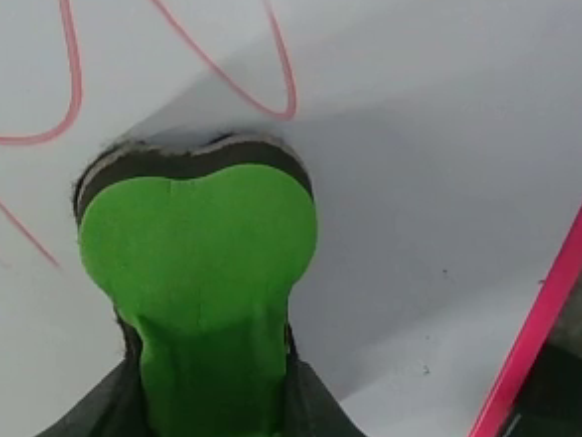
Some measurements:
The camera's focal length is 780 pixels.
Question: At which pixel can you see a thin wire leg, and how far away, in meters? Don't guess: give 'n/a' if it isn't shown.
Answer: n/a

Question: Give a pixel on the green eraser block, and its distance along the optical axis in meters. Don't guess: give 'n/a' if it isn't shown.
Answer: (x=197, y=257), 0.120 metres

